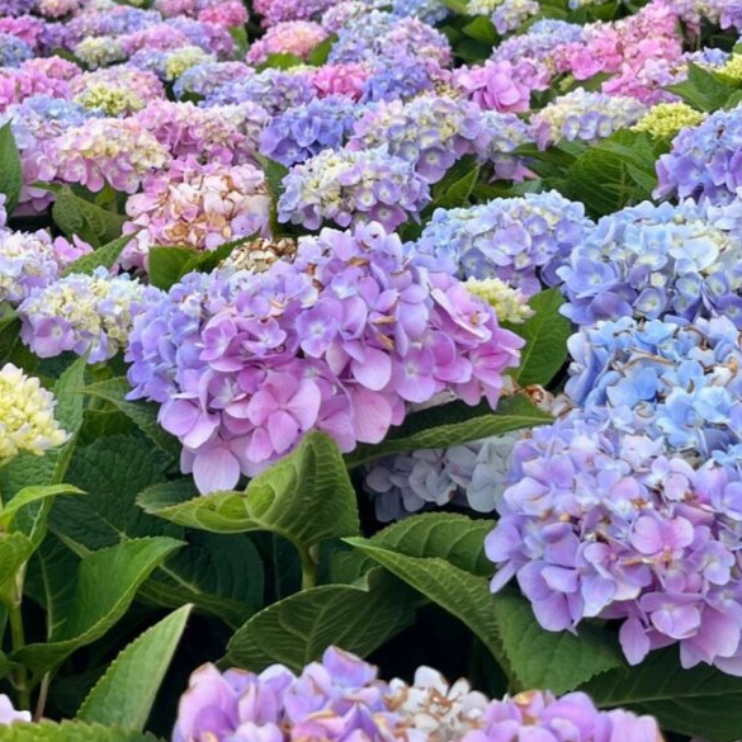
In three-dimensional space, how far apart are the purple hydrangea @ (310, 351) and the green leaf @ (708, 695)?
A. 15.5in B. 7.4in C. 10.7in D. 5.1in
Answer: C. 10.7in
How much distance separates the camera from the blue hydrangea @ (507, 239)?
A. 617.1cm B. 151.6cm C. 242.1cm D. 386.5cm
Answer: B. 151.6cm
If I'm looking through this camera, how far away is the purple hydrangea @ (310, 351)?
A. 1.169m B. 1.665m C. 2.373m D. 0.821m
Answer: A. 1.169m
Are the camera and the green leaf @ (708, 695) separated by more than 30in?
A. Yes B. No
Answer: A. Yes
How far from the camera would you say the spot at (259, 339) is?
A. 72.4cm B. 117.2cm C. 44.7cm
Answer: B. 117.2cm
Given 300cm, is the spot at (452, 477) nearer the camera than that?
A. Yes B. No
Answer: A. Yes
